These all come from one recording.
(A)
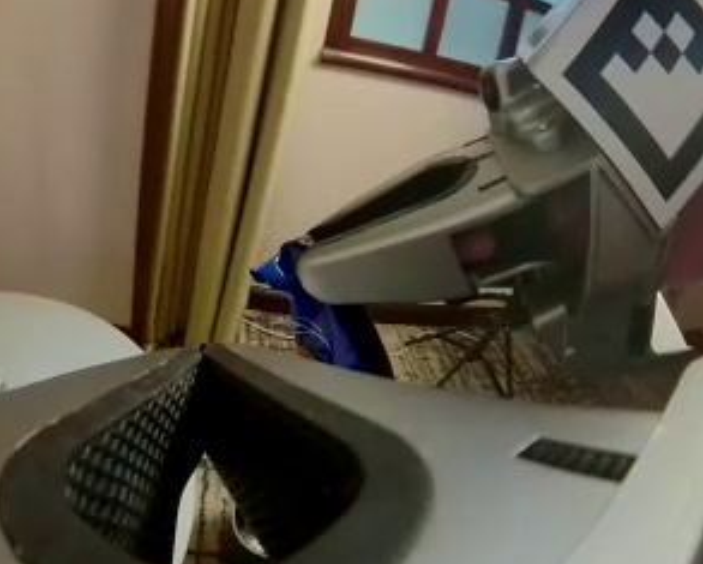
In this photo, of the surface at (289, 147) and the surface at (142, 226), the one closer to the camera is the surface at (142, 226).
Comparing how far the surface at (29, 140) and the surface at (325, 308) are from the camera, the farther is the surface at (29, 140).
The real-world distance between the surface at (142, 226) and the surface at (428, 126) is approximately 90 cm.
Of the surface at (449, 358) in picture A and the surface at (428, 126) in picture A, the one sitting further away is the surface at (449, 358) in picture A.
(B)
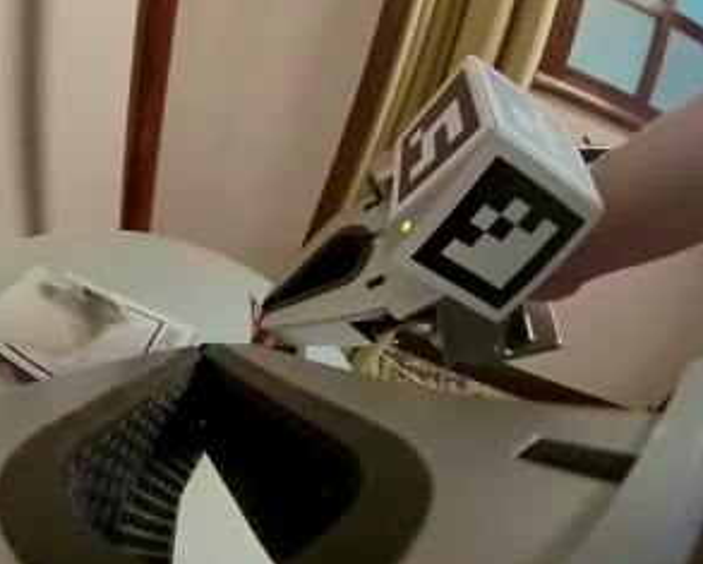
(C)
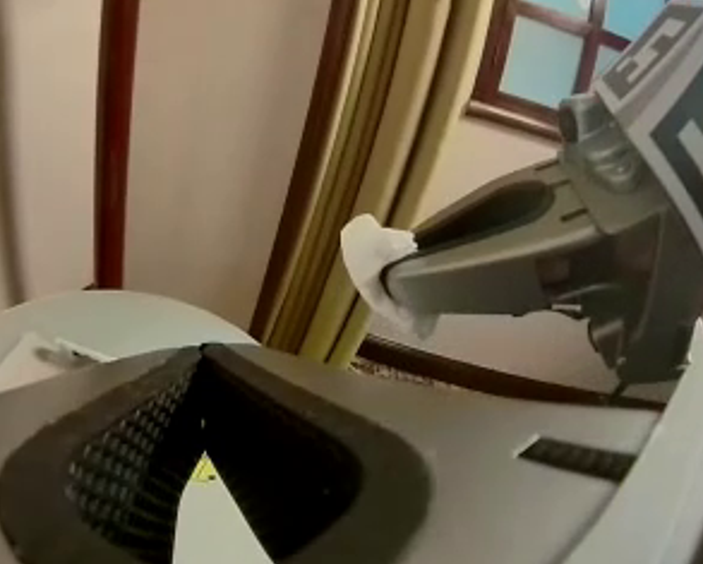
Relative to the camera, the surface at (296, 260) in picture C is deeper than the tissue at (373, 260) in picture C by 78 cm.
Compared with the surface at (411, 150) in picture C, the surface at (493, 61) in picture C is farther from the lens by 12 cm.
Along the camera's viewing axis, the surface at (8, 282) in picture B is 28 cm out.
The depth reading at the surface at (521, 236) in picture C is 17 cm.
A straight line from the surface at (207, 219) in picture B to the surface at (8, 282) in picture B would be 67 cm long.
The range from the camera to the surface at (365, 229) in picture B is 23 cm.
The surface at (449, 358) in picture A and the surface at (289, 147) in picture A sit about 103 cm from each other.
